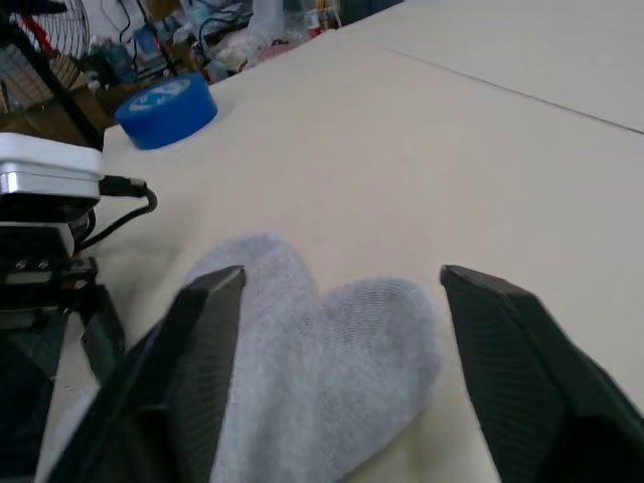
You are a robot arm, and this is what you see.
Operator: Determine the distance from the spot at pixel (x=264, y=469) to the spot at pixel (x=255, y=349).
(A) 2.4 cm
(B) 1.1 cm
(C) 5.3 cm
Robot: C
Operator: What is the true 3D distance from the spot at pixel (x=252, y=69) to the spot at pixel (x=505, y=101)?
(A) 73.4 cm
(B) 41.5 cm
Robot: B
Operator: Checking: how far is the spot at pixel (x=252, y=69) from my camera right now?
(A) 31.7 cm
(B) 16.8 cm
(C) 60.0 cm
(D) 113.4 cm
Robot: C
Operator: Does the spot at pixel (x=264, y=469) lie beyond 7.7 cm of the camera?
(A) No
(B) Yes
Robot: B
